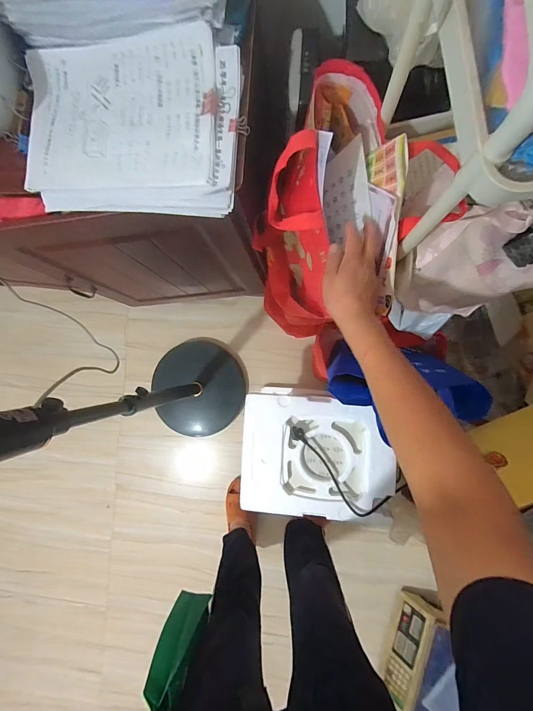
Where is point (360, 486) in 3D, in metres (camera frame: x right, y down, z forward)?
(0.243, 0.340, 0.847)

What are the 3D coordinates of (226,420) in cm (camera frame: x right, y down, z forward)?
(-14.9, 24.6, 123.4)

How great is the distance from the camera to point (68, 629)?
137.4 cm

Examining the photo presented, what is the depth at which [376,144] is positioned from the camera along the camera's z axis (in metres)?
0.462

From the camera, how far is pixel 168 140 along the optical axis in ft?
1.593

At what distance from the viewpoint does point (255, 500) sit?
0.858 m

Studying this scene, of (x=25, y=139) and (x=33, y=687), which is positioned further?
(x=33, y=687)

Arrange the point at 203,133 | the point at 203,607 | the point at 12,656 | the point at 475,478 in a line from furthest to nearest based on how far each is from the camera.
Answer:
1. the point at 12,656
2. the point at 203,607
3. the point at 203,133
4. the point at 475,478

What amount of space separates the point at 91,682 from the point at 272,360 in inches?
59.32

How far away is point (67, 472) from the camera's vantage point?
1.320m

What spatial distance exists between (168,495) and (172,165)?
1.166 metres

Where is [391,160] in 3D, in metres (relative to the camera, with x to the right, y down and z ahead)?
(0.162, -0.252, 0.424)

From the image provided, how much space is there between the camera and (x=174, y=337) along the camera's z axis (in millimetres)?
1305

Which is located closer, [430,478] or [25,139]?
[430,478]

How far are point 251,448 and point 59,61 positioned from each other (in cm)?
83.4

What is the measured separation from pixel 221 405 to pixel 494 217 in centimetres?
98.8

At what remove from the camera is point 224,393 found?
121.2cm

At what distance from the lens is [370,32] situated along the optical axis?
46.3 centimetres

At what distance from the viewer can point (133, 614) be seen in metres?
1.280

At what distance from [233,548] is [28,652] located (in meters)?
1.233

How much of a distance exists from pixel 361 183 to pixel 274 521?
122.0 centimetres

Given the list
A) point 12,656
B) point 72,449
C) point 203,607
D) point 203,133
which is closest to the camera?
point 203,133

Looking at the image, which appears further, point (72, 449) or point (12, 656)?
point (12, 656)
